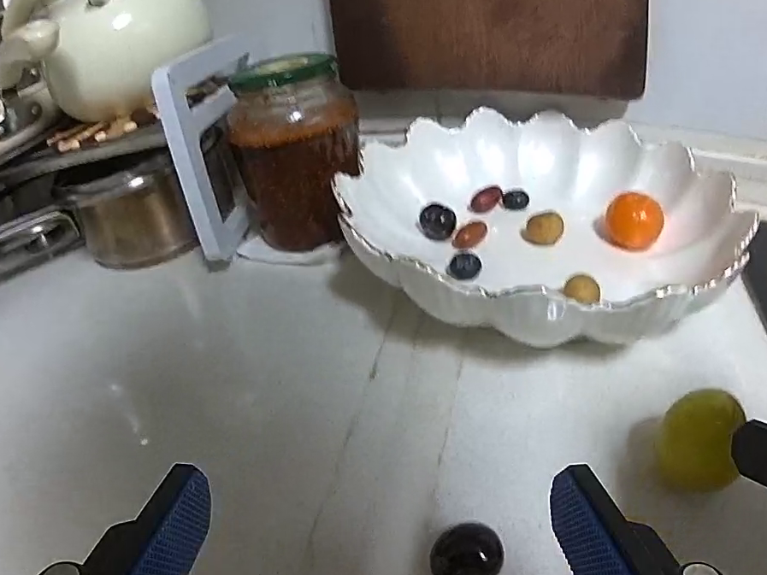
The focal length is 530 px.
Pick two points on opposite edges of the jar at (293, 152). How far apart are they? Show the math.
True span ≈ 9.2 cm
Opposite edges: (240, 171), (358, 131)
Apparent span = √((358 - 240)² + (171 - 131)²) = 125 px
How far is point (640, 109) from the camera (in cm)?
41.0
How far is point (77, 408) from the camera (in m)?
0.308
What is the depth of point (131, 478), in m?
0.260
